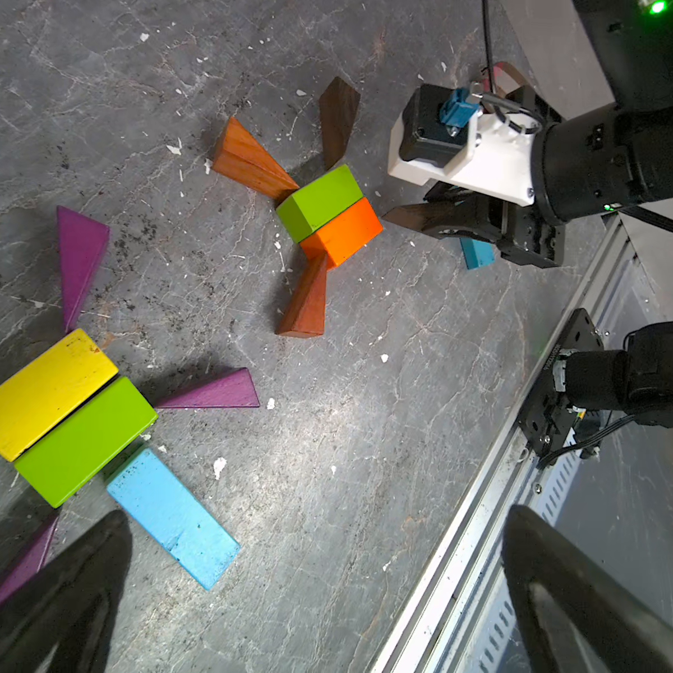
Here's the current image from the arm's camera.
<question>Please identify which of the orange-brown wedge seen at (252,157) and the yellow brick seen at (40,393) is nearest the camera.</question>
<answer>The nearer one is the yellow brick.</answer>
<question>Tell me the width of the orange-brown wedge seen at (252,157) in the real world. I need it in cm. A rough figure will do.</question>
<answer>Just about 3 cm.</answer>
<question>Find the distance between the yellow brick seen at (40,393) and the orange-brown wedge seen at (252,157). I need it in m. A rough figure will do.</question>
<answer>0.18 m</answer>
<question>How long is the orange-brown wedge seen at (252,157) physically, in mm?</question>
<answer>62 mm, roughly.</answer>
